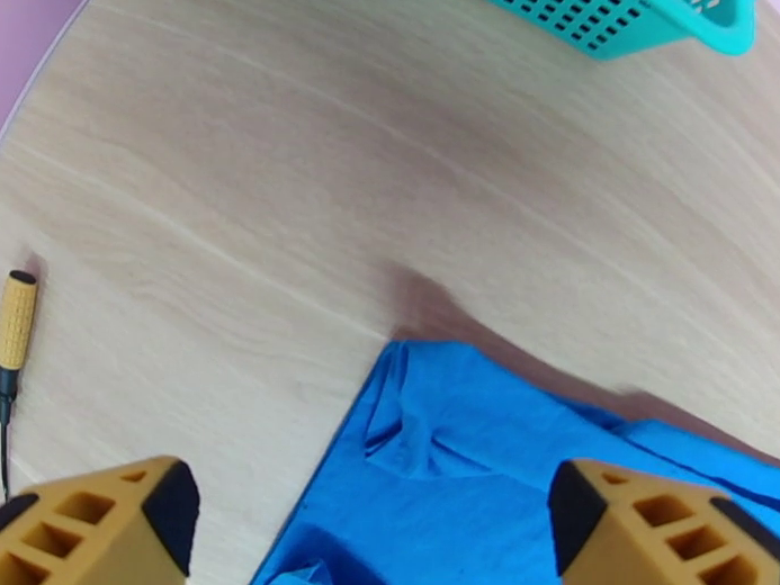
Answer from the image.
If you were moving the yellow-handled screwdriver at (16, 320) instead, would you move it left or right, as the camera sees it, to put it dead centre? Answer in JSON.
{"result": "right"}
Imagine wiping the image blank with a sideways stroke beginning at the left border. Does the yellow-handled screwdriver at (16, 320) vanish ahead of the centre point? Answer in JSON.
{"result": "yes"}
